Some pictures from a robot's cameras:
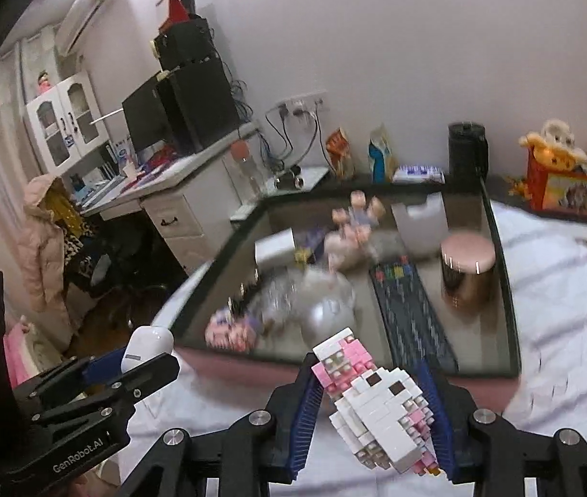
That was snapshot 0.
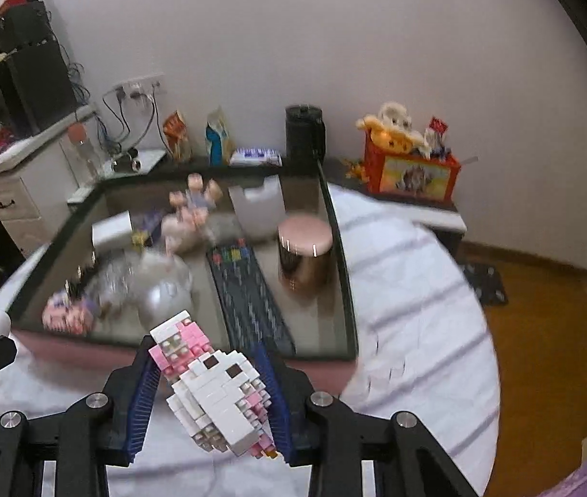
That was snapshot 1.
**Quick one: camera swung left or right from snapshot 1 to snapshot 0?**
left

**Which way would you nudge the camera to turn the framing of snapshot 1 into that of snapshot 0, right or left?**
left

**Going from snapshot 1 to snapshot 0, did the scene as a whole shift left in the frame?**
no

